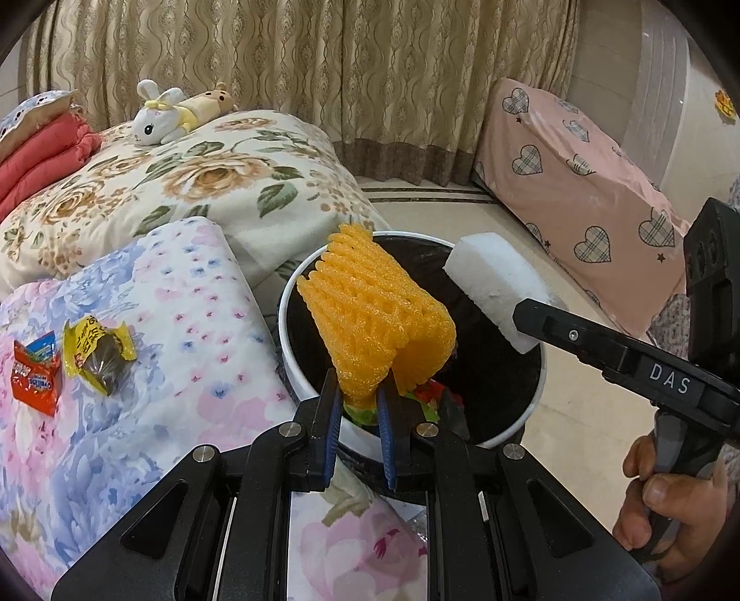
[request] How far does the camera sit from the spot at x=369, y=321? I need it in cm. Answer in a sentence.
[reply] Along the camera's viewing axis, the spot at x=369, y=321 is 9.9 cm out.
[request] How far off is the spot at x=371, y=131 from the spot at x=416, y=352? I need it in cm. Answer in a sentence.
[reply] From the spot at x=416, y=352 to the spot at x=371, y=131 it is 160.1 cm.
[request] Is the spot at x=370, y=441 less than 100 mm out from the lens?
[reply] No
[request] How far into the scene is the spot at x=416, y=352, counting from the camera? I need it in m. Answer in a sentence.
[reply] Measured from the camera, the spot at x=416, y=352 is 0.113 m away.
